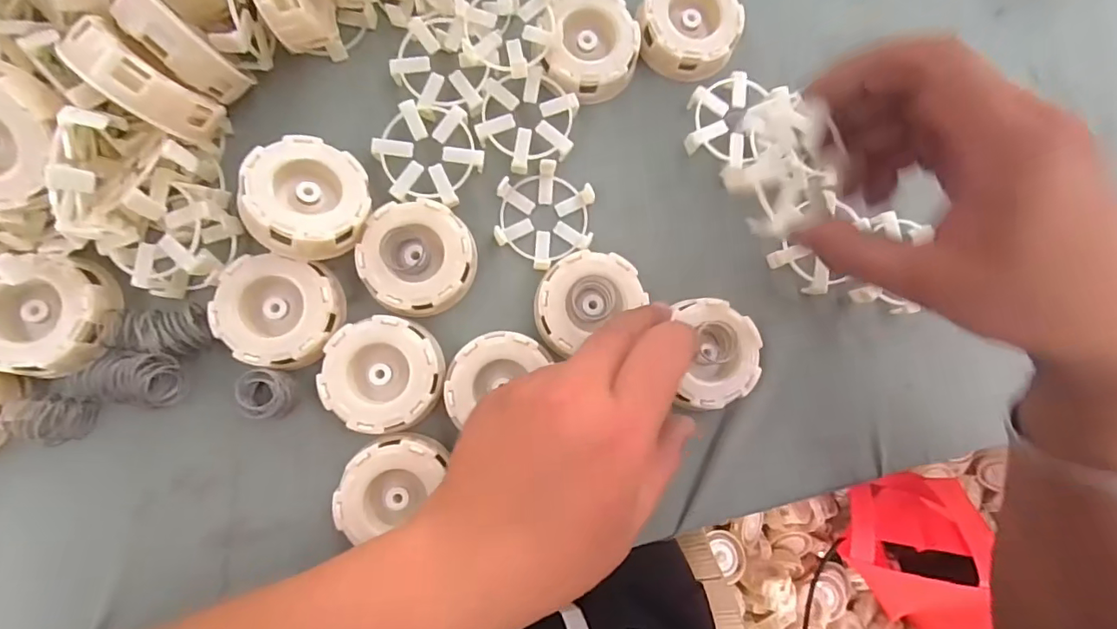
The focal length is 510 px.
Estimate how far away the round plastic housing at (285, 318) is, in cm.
26.9
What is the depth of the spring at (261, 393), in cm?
26.6
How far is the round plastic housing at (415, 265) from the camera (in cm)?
27.9
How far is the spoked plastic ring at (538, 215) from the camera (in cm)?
29.6
